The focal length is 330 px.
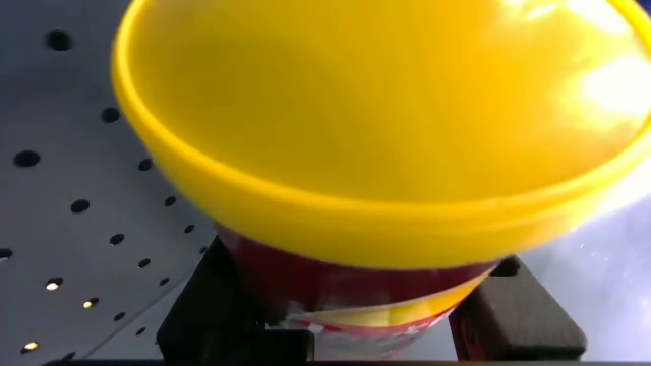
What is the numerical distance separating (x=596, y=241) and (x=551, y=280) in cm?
5.4

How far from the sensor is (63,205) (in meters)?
0.140

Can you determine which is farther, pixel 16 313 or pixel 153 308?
pixel 153 308

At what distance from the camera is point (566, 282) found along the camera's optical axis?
23.7 centimetres

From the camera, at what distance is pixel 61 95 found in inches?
4.74

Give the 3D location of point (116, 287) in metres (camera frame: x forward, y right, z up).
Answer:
(0.180, -0.115, -0.052)

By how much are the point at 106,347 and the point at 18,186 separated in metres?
0.118

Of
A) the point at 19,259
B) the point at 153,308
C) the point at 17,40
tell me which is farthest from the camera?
the point at 153,308

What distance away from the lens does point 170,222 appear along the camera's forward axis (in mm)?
184

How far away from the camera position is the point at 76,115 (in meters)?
0.127

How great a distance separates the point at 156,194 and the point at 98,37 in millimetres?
76

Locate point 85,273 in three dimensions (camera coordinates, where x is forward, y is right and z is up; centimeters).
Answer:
(16.3, -11.9, -4.1)

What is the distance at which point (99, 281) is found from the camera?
17.0cm

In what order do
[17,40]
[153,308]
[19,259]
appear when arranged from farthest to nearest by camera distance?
[153,308]
[19,259]
[17,40]

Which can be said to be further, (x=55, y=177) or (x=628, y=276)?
(x=628, y=276)

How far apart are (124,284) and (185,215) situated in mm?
49

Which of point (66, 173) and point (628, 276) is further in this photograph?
point (628, 276)

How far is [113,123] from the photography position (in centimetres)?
13.8

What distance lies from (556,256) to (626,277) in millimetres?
43

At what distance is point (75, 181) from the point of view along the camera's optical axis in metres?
0.139

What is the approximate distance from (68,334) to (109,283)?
33 millimetres

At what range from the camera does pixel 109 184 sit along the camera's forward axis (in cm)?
15.0

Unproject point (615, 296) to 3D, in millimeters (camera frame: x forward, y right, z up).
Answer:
(229, 197, -72)
